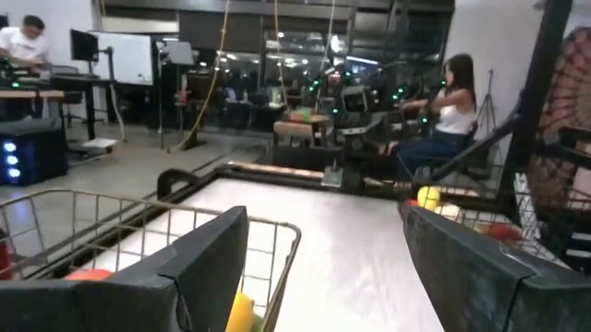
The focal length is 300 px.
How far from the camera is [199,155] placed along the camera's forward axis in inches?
168.27

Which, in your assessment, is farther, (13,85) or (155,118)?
(155,118)

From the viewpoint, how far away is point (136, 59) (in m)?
4.469

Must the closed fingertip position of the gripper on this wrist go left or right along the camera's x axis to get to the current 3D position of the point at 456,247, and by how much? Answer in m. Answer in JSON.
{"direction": "right", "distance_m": 0.031}

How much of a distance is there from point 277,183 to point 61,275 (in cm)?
49.3

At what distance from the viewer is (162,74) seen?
4.582 metres

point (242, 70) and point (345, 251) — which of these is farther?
point (242, 70)

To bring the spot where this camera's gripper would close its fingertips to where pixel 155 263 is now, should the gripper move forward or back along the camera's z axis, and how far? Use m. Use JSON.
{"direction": "back", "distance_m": 0.046}

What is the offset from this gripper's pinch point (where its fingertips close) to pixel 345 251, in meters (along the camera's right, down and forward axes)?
(0.067, 0.115, 0.378)

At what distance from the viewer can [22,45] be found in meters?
3.208

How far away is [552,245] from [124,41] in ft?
17.534

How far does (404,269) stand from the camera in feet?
1.462

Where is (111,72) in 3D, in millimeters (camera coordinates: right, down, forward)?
(-2355, -1217, 3725)

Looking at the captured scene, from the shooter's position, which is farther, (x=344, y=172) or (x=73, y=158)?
(x=73, y=158)

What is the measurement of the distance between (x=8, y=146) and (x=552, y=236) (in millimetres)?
3701

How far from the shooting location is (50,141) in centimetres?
286.6

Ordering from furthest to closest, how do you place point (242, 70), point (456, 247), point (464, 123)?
point (242, 70) > point (464, 123) > point (456, 247)

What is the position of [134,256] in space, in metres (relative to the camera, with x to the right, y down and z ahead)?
(-0.235, 0.126, 0.425)

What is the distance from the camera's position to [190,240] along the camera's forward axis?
76mm

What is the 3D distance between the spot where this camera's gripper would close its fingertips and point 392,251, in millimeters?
429

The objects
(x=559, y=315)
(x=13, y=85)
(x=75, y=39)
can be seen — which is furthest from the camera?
(x=75, y=39)

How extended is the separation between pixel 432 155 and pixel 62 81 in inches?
154.33

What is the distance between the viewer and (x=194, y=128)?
187.43 inches

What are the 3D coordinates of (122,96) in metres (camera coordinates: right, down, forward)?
(-2.804, -1.158, 4.722)

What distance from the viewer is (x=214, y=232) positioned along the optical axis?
8.1 cm

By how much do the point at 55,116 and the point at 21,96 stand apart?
413 millimetres

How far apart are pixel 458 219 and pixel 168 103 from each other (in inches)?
193.10
